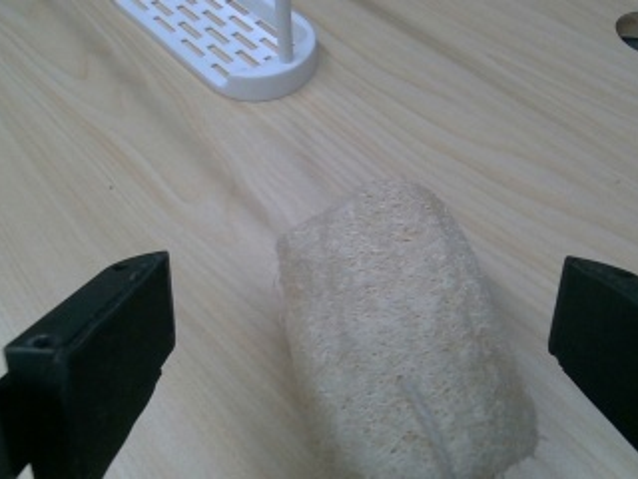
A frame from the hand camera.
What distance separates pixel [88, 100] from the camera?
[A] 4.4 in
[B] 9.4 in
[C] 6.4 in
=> [B]
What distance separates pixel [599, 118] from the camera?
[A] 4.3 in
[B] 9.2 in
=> [B]
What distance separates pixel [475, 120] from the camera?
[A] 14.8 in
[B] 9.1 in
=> [B]
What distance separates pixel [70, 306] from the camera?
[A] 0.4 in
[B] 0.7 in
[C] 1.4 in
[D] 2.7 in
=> [D]
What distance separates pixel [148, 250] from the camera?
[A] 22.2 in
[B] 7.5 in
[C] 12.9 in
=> [B]
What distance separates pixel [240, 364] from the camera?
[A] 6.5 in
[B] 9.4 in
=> [A]
